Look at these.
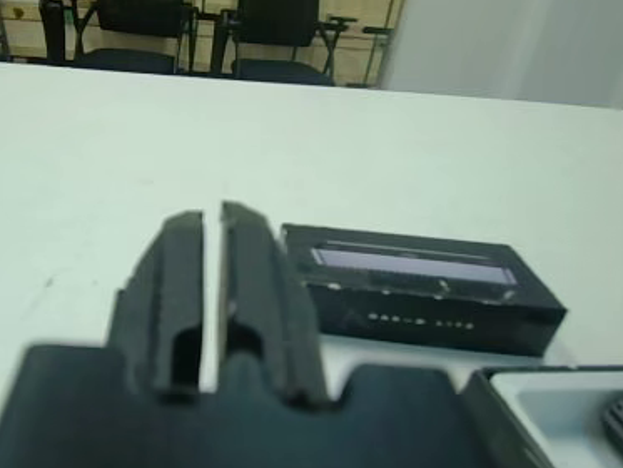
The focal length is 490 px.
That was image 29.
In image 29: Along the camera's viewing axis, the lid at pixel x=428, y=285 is 215 mm out.
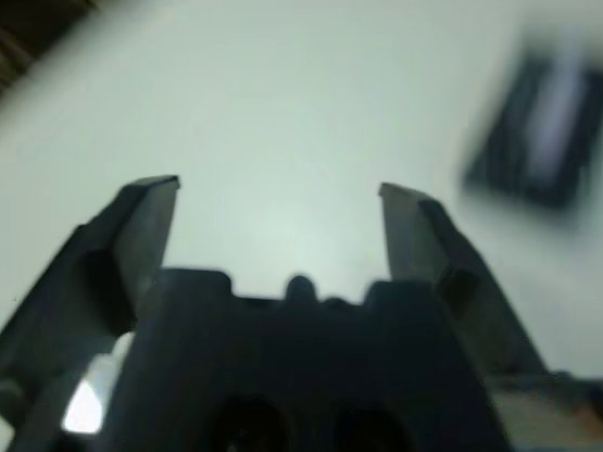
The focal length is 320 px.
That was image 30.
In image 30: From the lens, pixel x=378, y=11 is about 341 mm away.
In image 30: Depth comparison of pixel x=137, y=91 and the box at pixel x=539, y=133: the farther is pixel x=137, y=91.
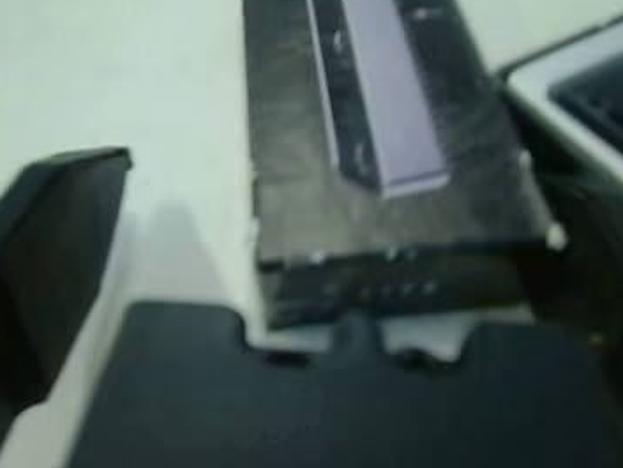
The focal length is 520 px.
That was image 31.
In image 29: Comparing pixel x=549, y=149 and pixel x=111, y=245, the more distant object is pixel x=549, y=149.
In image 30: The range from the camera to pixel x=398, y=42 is 304 mm.
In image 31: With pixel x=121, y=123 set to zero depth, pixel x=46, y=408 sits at -31 mm.
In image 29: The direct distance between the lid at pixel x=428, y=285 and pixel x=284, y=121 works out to 319 mm.
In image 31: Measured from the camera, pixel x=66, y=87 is 118 mm away.
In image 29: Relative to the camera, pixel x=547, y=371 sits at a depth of 186 mm.
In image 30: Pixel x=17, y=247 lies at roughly 284 mm from the camera.
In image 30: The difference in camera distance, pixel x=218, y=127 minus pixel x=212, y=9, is -154 mm.
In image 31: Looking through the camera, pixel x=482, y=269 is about 80 mm away.
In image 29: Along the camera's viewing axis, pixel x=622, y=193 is 445 mm out.
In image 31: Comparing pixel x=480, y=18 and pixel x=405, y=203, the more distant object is pixel x=480, y=18.
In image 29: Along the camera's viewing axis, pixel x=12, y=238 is 230 mm out.
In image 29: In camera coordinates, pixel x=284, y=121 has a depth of 496 mm.
